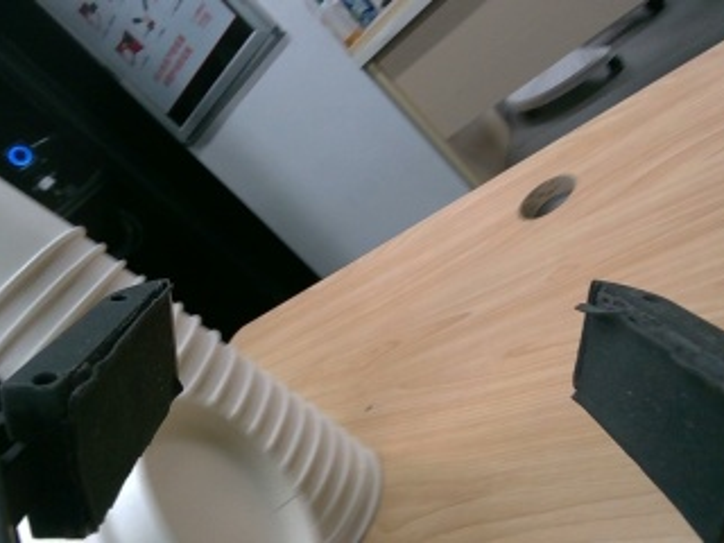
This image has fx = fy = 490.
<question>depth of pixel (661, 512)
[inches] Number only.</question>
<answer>7.7</answer>
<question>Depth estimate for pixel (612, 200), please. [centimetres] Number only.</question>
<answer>34.6</answer>
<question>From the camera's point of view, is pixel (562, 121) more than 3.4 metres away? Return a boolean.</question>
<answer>false</answer>
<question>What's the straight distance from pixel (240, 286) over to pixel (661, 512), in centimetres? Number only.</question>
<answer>157.4</answer>
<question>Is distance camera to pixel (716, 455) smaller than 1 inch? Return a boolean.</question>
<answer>false</answer>
